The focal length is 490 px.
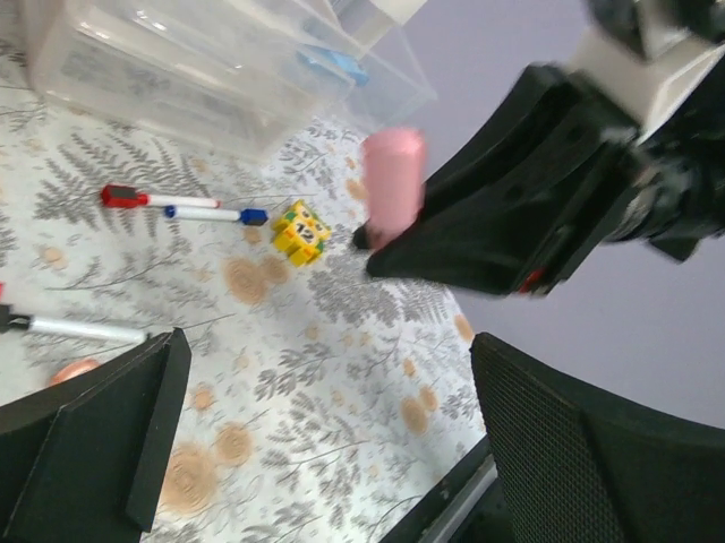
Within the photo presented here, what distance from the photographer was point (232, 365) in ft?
1.175

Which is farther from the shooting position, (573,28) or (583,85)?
(573,28)

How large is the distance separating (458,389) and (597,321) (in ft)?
0.804

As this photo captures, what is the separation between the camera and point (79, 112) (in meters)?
0.372

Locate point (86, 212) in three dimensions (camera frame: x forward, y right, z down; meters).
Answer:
(0.330, -0.194, -0.042)

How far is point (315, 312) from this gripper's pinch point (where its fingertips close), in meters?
0.317

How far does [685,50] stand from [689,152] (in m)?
0.082

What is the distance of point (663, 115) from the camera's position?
208 mm

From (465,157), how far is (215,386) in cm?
22.7

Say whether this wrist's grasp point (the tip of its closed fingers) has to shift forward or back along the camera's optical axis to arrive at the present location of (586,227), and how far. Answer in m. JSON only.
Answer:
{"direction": "forward", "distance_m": 0.083}

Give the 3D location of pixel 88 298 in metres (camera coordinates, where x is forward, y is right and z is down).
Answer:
(0.300, -0.175, 0.017)

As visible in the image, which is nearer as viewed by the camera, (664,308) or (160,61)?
(160,61)

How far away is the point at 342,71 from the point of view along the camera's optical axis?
0.363m

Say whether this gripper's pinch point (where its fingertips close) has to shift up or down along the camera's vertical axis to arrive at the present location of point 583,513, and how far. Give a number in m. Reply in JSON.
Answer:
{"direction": "down", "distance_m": 0.021}

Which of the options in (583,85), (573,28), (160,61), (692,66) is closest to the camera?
(692,66)

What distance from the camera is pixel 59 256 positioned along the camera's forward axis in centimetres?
29.9

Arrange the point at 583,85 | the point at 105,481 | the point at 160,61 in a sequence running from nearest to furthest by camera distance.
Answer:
the point at 105,481, the point at 583,85, the point at 160,61

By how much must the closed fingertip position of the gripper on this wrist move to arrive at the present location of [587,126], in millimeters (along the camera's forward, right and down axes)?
(53, 101, -79)

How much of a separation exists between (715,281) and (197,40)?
642 millimetres

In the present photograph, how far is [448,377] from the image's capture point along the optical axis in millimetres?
586

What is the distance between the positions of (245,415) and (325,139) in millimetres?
432

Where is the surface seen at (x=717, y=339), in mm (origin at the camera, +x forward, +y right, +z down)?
(624, 440, 85)

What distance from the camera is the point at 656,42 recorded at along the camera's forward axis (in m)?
0.190

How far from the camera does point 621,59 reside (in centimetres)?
20.7

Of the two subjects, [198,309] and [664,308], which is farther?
[664,308]

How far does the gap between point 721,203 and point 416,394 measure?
332mm

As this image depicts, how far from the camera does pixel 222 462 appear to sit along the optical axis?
0.313 m
